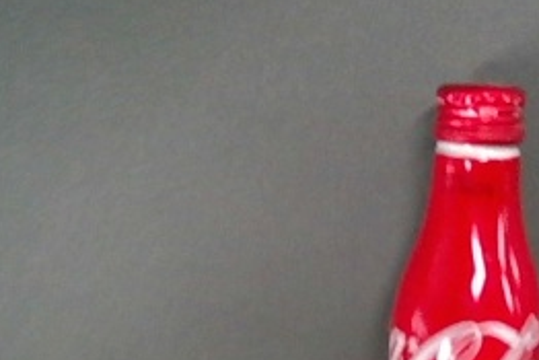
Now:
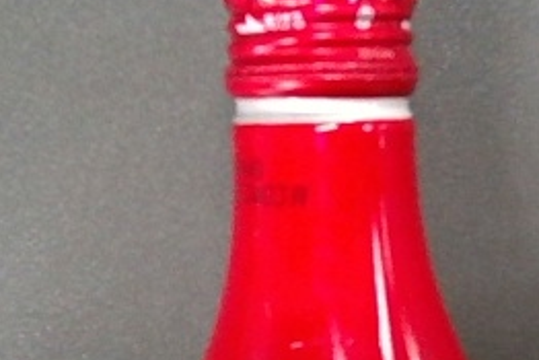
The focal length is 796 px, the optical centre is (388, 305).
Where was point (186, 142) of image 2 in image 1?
[356, 159]
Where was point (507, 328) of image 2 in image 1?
hidden
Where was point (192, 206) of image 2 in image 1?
[356, 193]
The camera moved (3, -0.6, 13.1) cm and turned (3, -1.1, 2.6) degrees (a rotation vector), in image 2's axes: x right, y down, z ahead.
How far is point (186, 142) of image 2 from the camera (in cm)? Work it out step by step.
In image 1: (356, 159)
Lens distortion: small
With the camera's turn undone = (356, 159) rotated by (-3, 1.1, -2.6) degrees = (366, 203)
Parallax in x = 366 − 186 = 180 px
Pixels from centre = 366 − 388 = -22 px
Depth = (focal length × move right − pixels from centre × move ahead) / parallax = (796 × 3 − (-22) × 13.1) / 180 = (2388 − (-288.2)) / 180 = 2676.2 / 180 = 14.9 cm
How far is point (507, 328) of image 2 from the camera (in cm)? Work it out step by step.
In image 1: hidden, so can't triangulate
Depth by eye ≈ 15.6 cm
